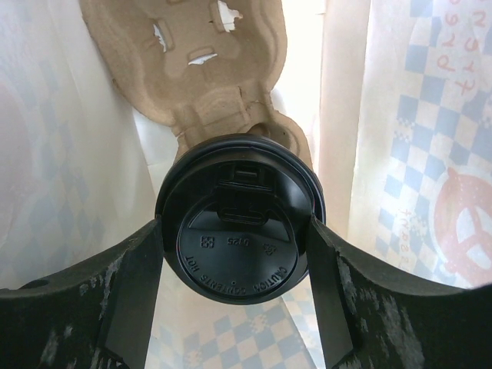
**Could a parallel gripper set to 10cm close around the black lid at (238, 201)?**
Yes.

**How far off is the black lid at (238, 201) from whoever took this picture? Measure in cm.**
12.8cm.

